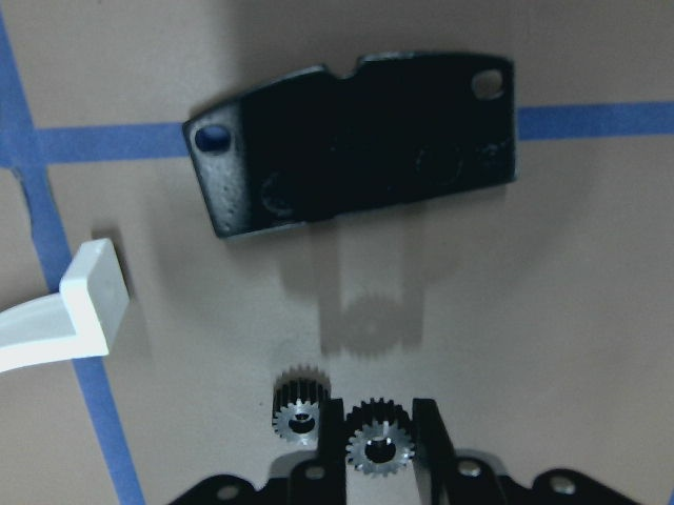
Prompt: Determine the additional camera distance of point (658, 377) over point (131, 175). Report lengths in millimetres. Leave out the unit.
Response: 53

Prompt: Point (311, 44) to point (479, 130), how far? Report lengths in millimetres. Leave out the unit.
Response: 51

Prompt: Compared with point (311, 44), is point (3, 280) closer to the camera?
Response: no

Prompt: how far between point (60, 116) and point (131, 175)
Report lengths in millimetres. Leave out the unit.
Response: 23

